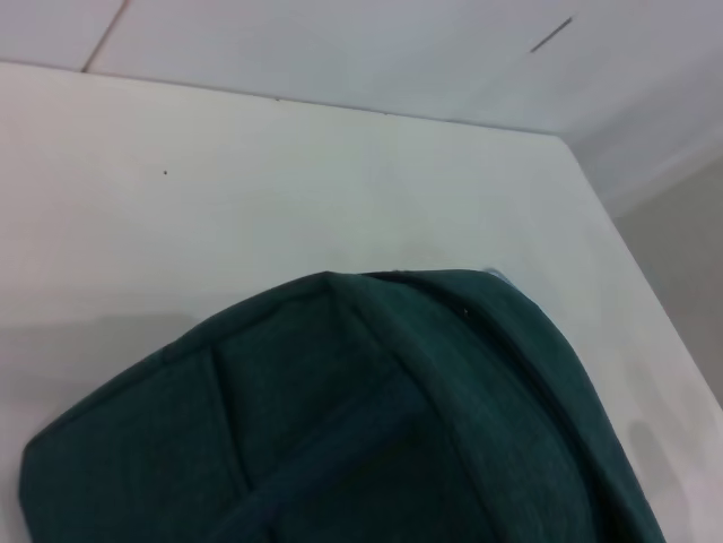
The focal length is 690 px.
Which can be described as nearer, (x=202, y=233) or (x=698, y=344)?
(x=202, y=233)

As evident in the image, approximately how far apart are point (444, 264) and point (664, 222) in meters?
1.247

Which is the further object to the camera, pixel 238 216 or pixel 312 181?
pixel 312 181

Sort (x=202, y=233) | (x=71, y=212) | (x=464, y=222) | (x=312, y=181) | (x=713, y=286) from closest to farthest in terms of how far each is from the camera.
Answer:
(x=71, y=212)
(x=202, y=233)
(x=312, y=181)
(x=464, y=222)
(x=713, y=286)

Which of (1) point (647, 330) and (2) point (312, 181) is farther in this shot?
(1) point (647, 330)

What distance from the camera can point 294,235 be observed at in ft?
1.526

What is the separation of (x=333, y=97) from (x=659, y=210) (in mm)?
1306

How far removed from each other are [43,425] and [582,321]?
0.535 m

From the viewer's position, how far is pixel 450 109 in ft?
2.164

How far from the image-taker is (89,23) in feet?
1.214

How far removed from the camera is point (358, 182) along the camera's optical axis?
1.774ft

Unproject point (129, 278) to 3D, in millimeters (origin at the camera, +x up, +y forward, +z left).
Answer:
(-2, 363, 118)

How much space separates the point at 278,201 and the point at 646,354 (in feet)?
1.608

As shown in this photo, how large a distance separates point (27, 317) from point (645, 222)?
1589mm

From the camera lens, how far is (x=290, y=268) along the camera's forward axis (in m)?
0.449

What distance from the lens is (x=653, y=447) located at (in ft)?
2.203

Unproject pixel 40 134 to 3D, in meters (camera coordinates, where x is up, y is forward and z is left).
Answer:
(0.075, 0.367, 0.166)

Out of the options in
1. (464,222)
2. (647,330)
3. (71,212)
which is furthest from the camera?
(647,330)

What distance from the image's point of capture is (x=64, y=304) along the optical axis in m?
0.331

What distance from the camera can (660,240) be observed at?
5.394 feet

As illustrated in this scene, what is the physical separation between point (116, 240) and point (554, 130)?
24.58 inches

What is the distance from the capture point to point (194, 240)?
1.327 feet

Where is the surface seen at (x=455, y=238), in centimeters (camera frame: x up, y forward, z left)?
(3.3, 60.2, -8.9)
